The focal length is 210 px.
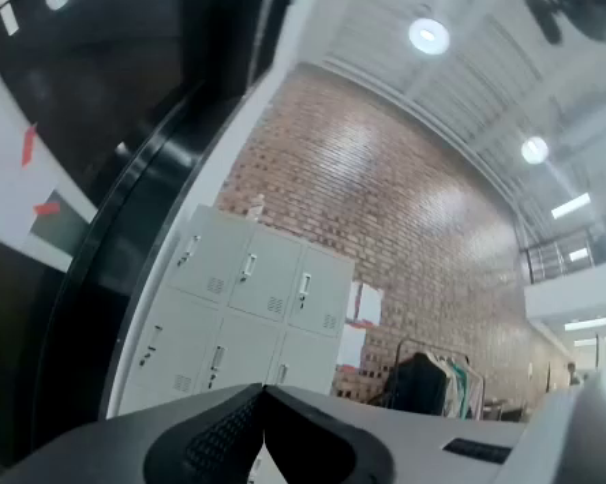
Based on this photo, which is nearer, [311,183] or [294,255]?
[294,255]

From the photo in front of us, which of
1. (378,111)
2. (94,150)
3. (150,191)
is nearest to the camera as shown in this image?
(94,150)

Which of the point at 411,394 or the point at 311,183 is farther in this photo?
the point at 311,183

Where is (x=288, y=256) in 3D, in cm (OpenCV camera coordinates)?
(-7.0, 7.3, 101.7)

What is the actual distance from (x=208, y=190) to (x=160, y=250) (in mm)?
592

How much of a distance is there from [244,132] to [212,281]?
1.43m

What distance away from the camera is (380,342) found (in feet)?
4.81

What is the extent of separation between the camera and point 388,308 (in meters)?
1.61

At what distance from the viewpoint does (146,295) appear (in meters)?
0.66

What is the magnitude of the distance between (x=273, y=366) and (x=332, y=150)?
204.5cm

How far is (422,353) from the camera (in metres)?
1.30

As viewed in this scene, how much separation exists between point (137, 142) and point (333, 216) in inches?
57.04

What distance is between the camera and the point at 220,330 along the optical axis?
0.77 metres

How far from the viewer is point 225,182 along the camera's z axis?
5.080 feet

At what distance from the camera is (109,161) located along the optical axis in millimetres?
535

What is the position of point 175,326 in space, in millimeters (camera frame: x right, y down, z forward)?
(-531, 345, 707)

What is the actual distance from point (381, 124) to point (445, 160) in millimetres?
1334

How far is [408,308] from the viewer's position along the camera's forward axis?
1.69m

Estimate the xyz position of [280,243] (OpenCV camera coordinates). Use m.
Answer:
(-0.111, 0.005, 1.032)

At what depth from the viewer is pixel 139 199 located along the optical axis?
694 millimetres

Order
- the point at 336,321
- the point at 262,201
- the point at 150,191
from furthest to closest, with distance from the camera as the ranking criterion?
the point at 262,201 > the point at 336,321 > the point at 150,191

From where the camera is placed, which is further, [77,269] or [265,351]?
[265,351]

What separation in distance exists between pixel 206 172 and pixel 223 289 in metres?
0.63
